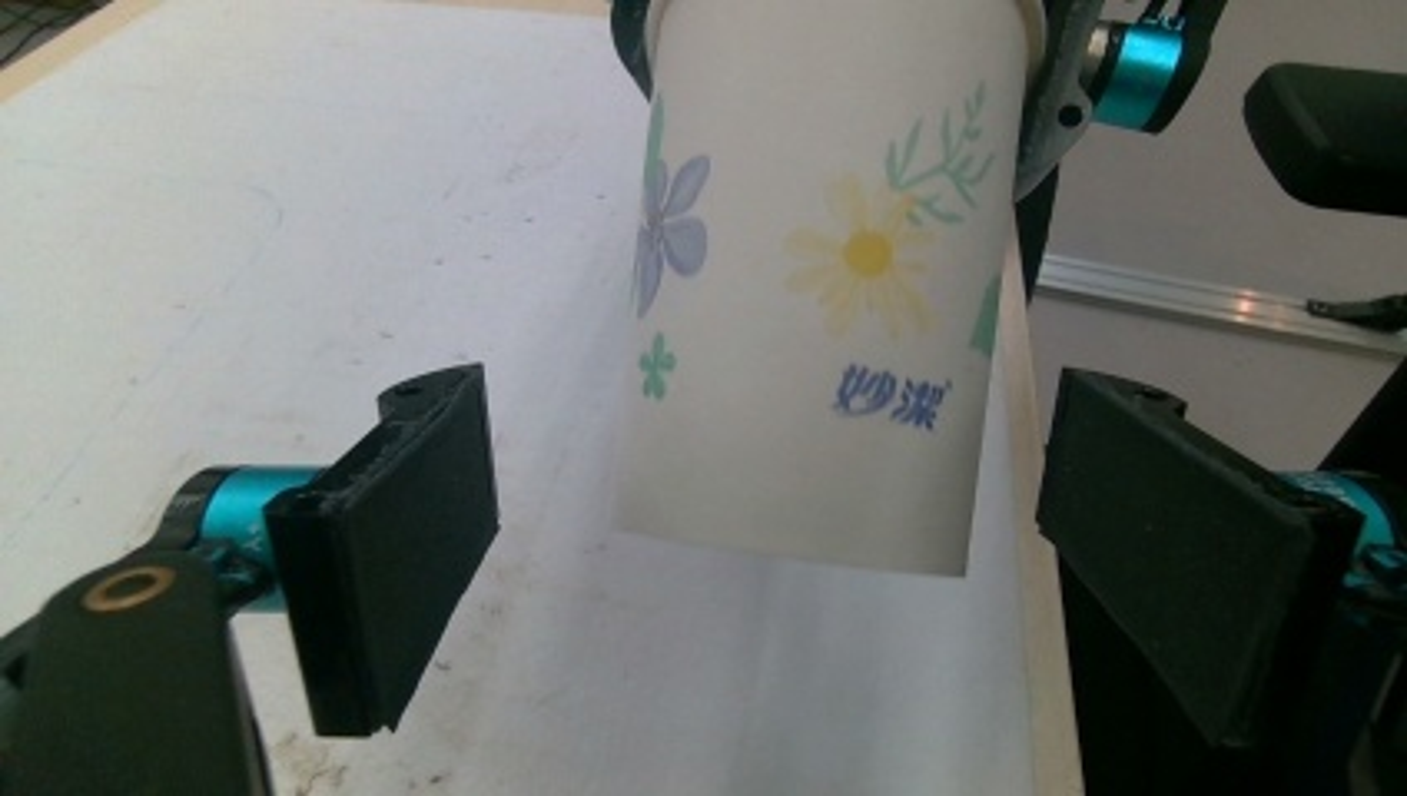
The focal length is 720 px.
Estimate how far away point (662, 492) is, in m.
0.094
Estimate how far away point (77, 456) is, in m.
0.236
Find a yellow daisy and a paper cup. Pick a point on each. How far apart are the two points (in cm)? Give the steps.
Yellow daisy: pixel (861, 270), depth ≈ 8.8 cm
Paper cup: pixel (837, 104), depth ≈ 8.8 cm
Offset in the image plane ≈ 2.1 cm
Depth offset = 8.8 − 8.8 = 0.0 cm
Total distance = √(offset in the image plane² + depth offset²) = √(2.1² + 0.0²) = 2.1 cm
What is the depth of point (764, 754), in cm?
17.7
